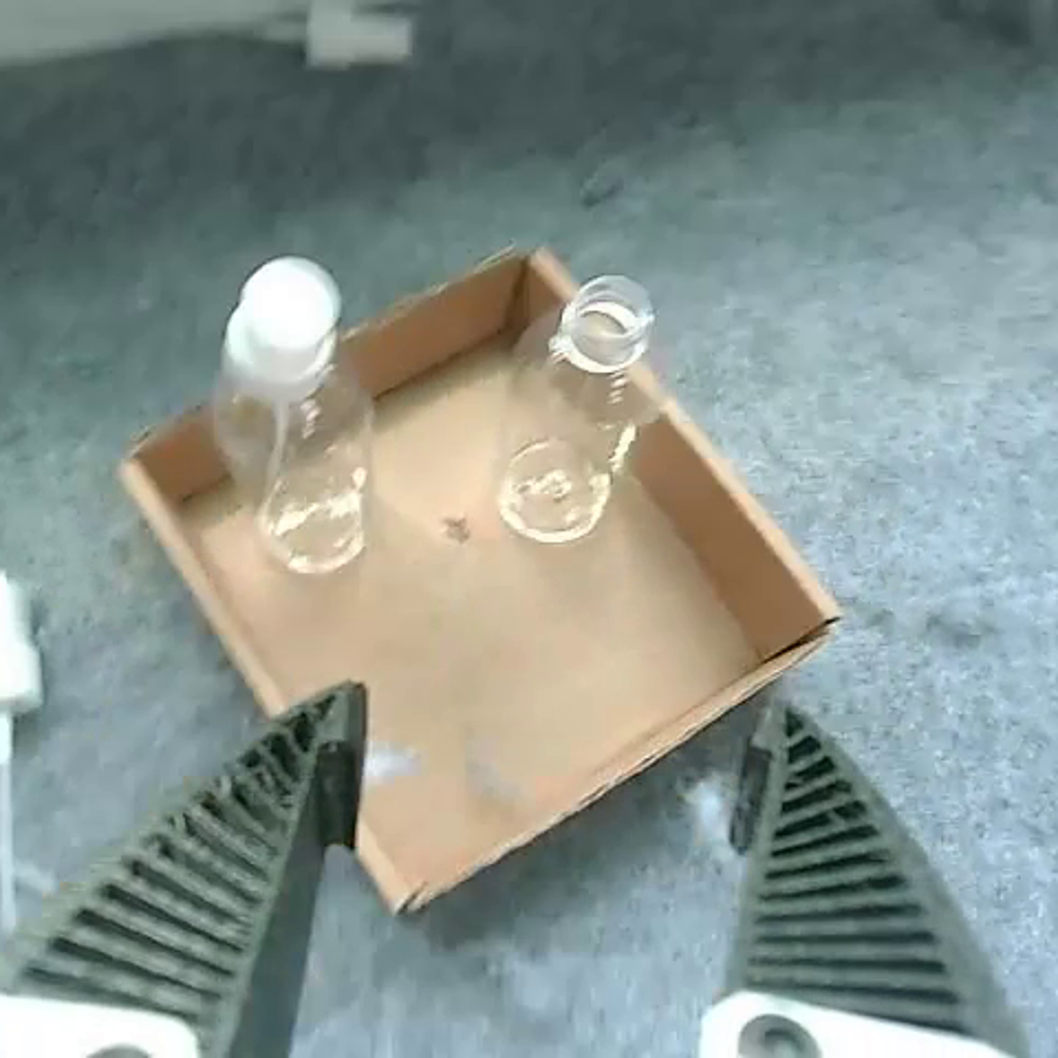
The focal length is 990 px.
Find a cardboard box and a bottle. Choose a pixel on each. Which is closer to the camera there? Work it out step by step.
Cardboard box: pixel (530, 671), depth ≈ 31.4 cm
Bottle: pixel (289, 408), depth ≈ 23.5 cm
Compare the depths: 23.5 < 31.4
Closer: bottle
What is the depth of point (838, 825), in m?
0.10
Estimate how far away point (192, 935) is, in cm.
8.8
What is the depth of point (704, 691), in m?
0.32
